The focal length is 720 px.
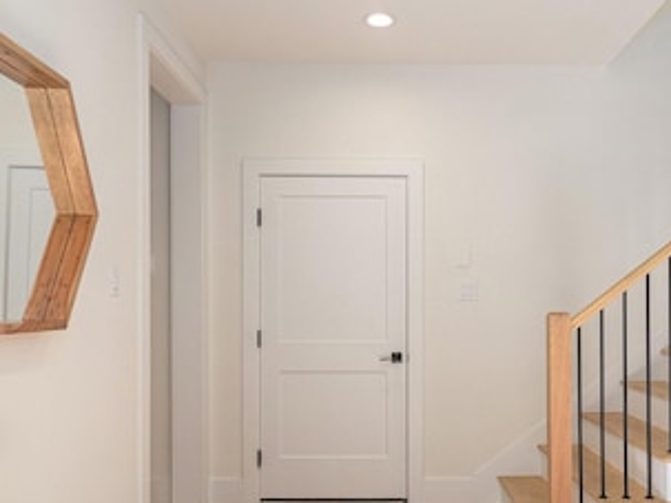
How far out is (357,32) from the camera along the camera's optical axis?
12.1 feet

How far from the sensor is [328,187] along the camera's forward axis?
13.8 feet

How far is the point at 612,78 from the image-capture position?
163 inches

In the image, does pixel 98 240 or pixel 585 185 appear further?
pixel 585 185

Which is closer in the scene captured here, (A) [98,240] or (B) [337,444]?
(A) [98,240]

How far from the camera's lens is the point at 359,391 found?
4.11m

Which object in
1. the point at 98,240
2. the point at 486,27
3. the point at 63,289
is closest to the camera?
the point at 63,289

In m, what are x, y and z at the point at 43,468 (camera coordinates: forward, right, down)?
(2.16, -0.86, 0.65)

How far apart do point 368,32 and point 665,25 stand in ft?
5.98

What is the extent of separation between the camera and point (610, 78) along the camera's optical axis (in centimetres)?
413

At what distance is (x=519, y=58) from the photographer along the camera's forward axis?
4036 millimetres

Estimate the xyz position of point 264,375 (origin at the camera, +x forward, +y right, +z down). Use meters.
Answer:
(4.15, -0.40, 0.73)

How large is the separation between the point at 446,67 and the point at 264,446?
2.42m

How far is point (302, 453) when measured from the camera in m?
4.11

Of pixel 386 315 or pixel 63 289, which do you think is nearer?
pixel 63 289

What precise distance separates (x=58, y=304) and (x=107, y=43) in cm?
107

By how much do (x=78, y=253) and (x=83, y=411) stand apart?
57 cm

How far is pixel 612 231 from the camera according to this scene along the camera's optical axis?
4069 mm

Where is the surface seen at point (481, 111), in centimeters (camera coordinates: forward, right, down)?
(415, 85, -80)

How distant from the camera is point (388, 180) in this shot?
4157 millimetres

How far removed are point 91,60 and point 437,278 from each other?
2211 millimetres

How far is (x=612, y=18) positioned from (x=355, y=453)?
8.77 ft

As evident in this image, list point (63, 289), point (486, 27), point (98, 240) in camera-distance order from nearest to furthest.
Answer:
point (63, 289), point (98, 240), point (486, 27)
